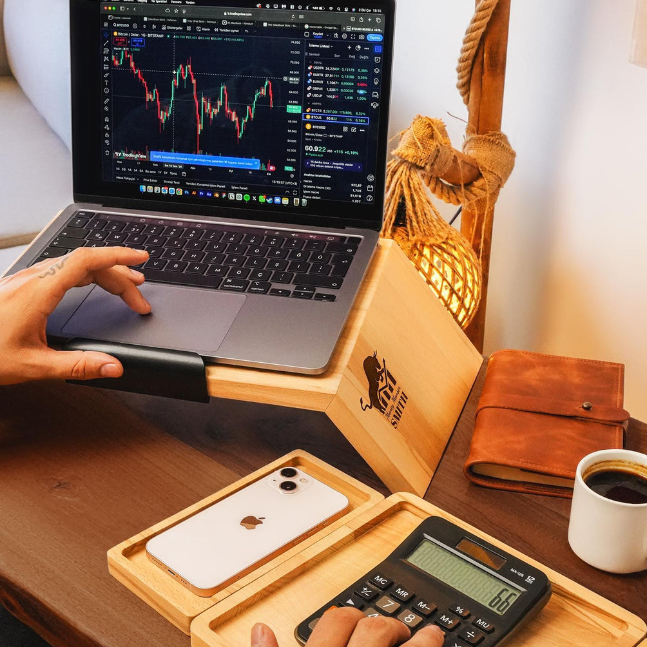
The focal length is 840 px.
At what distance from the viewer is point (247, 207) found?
956 mm

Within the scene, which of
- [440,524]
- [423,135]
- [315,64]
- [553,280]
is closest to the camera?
[440,524]

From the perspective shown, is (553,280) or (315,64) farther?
(553,280)

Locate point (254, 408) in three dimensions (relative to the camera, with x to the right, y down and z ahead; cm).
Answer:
(-8, 9, 93)

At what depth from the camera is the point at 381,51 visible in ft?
2.90

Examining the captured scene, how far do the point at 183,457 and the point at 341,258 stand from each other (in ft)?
0.85

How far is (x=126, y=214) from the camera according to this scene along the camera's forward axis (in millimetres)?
979

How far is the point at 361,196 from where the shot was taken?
0.92 meters

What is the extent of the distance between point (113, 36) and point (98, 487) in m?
0.50

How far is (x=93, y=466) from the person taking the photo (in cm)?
82

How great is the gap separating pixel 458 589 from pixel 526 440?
20 centimetres

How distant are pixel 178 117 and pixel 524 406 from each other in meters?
0.49

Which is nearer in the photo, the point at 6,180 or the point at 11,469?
the point at 11,469

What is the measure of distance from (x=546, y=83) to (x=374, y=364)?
0.69 metres

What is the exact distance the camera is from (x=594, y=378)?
0.89 m

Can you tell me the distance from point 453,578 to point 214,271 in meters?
0.40

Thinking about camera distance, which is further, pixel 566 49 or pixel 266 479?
pixel 566 49

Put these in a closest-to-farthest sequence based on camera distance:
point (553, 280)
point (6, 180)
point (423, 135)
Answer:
point (423, 135), point (553, 280), point (6, 180)

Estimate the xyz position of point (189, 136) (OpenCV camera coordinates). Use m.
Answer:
(-0.15, -0.21, 0.95)

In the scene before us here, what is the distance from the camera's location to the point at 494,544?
69 centimetres

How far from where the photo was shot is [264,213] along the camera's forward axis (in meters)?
0.95

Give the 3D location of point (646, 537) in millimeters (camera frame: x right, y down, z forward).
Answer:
(257, 170, 674)

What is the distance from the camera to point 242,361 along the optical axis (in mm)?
762
